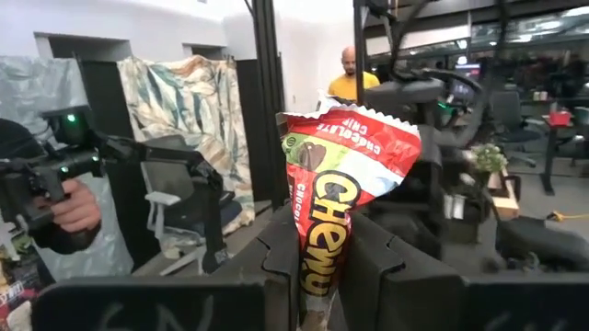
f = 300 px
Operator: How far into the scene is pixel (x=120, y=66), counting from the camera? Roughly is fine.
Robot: Approximately 2.4m
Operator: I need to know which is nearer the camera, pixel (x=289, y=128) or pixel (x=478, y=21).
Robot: Pixel (x=289, y=128)
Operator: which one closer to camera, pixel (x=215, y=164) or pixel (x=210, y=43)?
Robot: Pixel (x=215, y=164)
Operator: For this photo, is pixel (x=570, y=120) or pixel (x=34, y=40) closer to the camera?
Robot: Pixel (x=34, y=40)
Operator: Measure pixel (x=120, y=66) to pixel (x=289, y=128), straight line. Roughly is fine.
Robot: Approximately 2.8m
